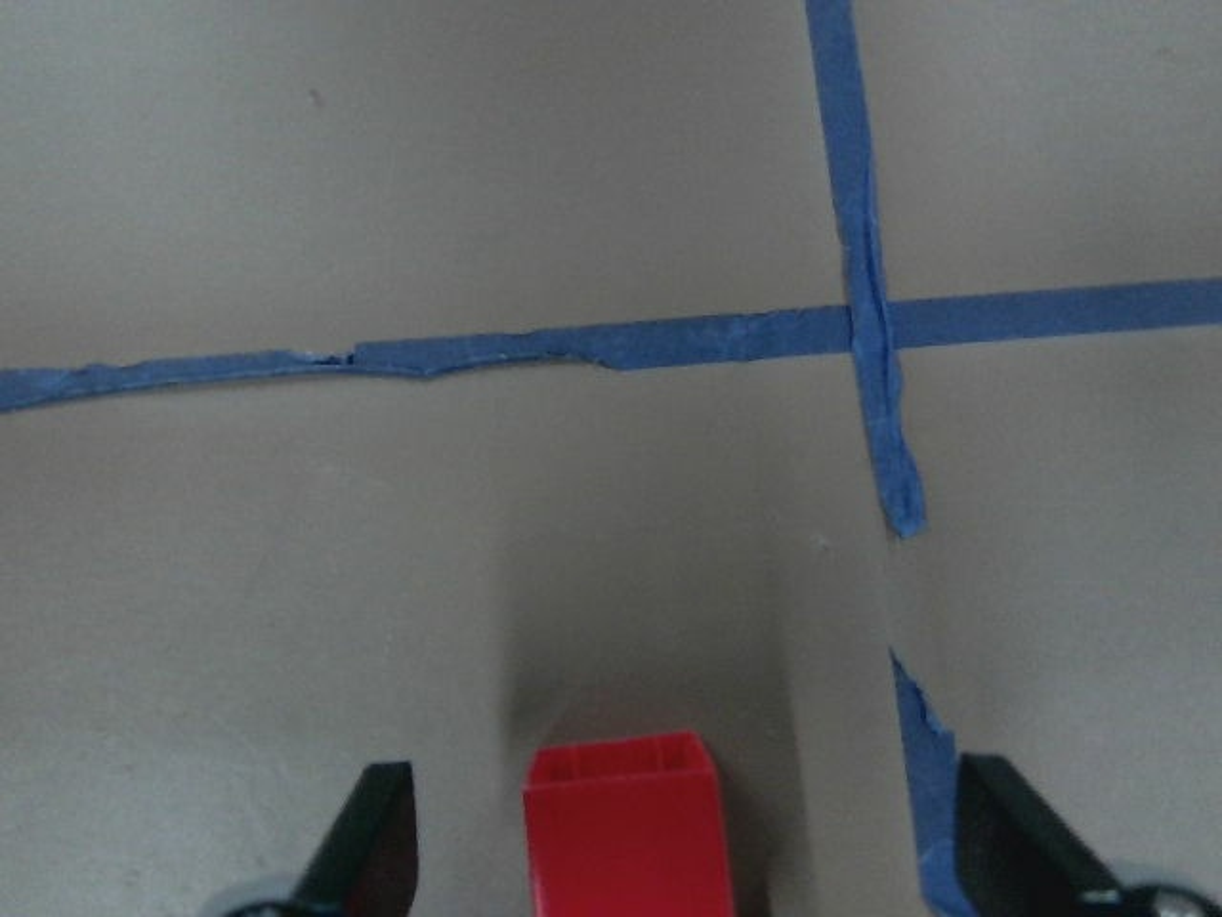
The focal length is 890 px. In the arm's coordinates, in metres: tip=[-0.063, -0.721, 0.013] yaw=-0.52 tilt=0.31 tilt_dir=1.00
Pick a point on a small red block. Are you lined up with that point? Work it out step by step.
Small red block: at (625, 831)
Spot straight below the gripper: (680, 778)
Gap right in the image ≈ -0.011 m
Gap up in the image ≈ -0.005 m
Image right, in the arm's axes = (cos(yaw), sin(yaw)) = (cos(-0.52), sin(-0.52)) = (0.868, -0.497)
Image up, in the arm's axes = (-sin(yaw), cos(yaw)) = (0.497, 0.868)
Move = gap right × image right + gap up × image up = -0.011 × (0.868, -0.497) + (-0.005) × (0.497, 0.868) = (-0.012, 0.001) m
Target = tip + move = (-0.063, -0.721) + (-0.012, 0.001) = (-0.075, -0.720) m
Distance to move = √((-0.012)² + 0.001²) = 0.012 m
Lined up (within 0.02 m)? 0.012 < 0.02, so yes
